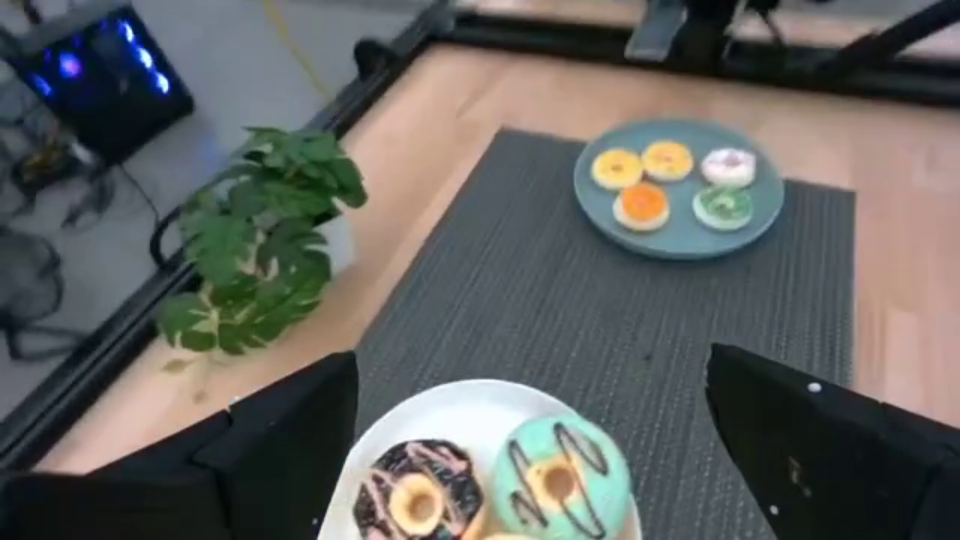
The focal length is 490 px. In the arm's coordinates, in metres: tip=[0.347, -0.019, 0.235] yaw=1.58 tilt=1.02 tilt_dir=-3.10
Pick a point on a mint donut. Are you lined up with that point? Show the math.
Mint donut: pixel (554, 479)
Spot straight below the gripper: below the picture
Gap right in the picture ≈ 0.018 m
Gap up in the picture ≈ 0.031 m
Picture right, in the arm's axes = (cos(yaw), sin(yaw)) = (cos(1.58), sin(1.58)) = (-0.009, 1.000)
Picture up, in the arm's axes = (-sin(yaw), cos(yaw)) = (-1.000, -0.009)
Move = gap right × picture right + gap up × picture up = 0.018 × (-0.009, 1.000) + 0.031 × (-1.000, -0.009) = (-0.031, 0.018) m
Target = tip + move = (0.347, -0.019) + (-0.031, 0.018) = (0.316, -0.001) m
Length of the move = √((-0.031)² + 0.018²) = 0.036 m
Lined up (within 0.02 m)? 0.036 ≥ 0.02, so no
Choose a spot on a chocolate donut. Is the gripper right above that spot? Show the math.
Chocolate donut: pixel (417, 495)
Spot straight below the gripper: below the picture
Gap right in the picture ≈ -0.066 m
Gap up in the picture ≈ 0.026 m
Picture right, in the arm's axes = (cos(yaw), sin(yaw)) = (cos(1.58), sin(1.58)) = (-0.009, 1.000)
Picture up, in the arm's axes = (-sin(yaw), cos(yaw)) = (-1.000, -0.009)
Move = gap right × picture right + gap up × picture up = -0.066 × (-0.009, 1.000) + 0.026 × (-1.000, -0.009) = (-0.025, -0.066) m
Target = tip + move = (0.347, -0.019) + (-0.025, -0.066) = (0.322, -0.085) m
Length of the move = √((-0.025)² + (-0.066)²) = 0.071 m
Lined up (within 0.02 m)? 0.071 ≥ 0.02, so no
